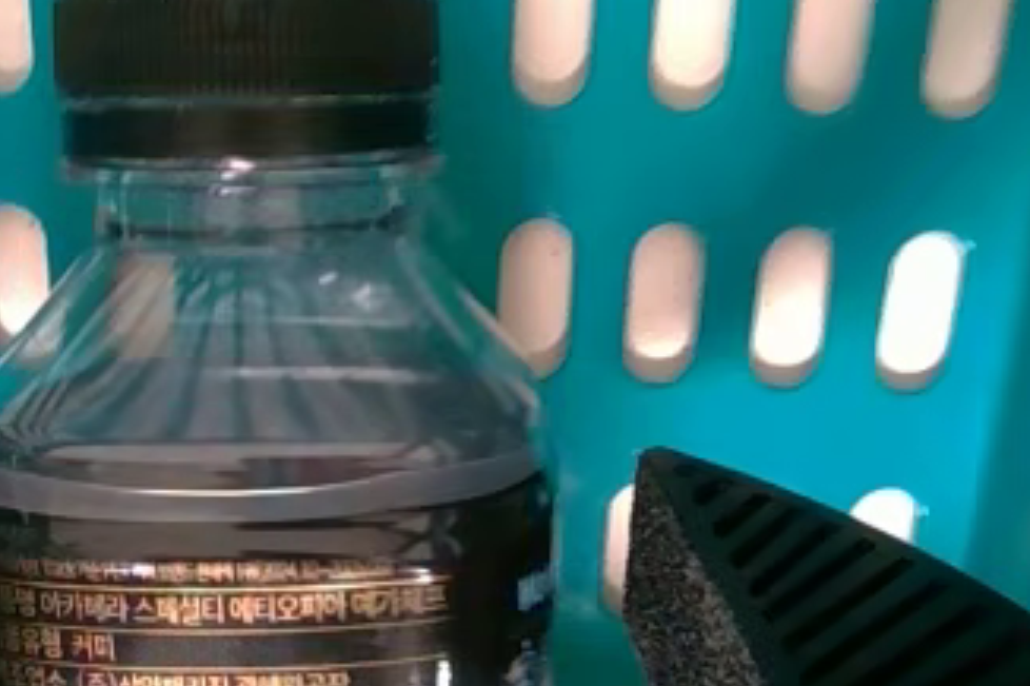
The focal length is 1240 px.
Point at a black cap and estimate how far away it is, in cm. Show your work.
Pixel: (175, 64)
Edges: (55, 66), (434, 66)
Size in pixels = 434 - 55 = 379 px
True size ≈ 3.8 cm
Distance = focal length × true size / size in pixels = 1240 × 3.8 / 379 = 12.4 cm
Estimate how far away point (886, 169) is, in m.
0.167
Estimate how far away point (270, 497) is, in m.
0.114
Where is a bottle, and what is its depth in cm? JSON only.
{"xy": [248, 510], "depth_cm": 11.3}
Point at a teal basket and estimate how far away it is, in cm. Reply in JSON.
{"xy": [870, 147], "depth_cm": 16.6}
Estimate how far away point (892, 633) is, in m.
0.099
